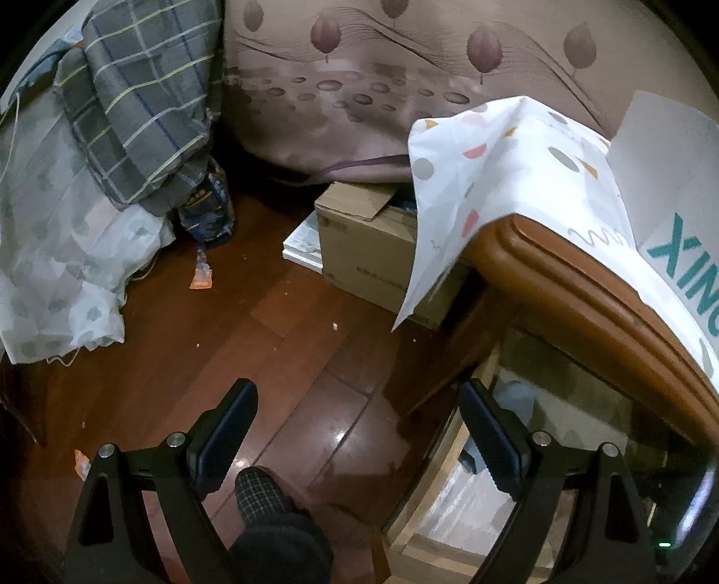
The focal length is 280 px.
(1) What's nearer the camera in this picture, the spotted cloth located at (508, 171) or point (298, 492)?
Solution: The spotted cloth located at (508, 171)
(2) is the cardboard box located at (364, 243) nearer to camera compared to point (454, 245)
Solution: No
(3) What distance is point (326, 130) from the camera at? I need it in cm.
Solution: About 49.4 cm
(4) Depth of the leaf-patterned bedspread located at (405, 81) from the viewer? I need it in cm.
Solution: About 34.7 cm
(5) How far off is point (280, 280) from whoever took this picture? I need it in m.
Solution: About 0.672 m
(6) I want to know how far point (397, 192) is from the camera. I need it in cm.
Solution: About 51.7 cm
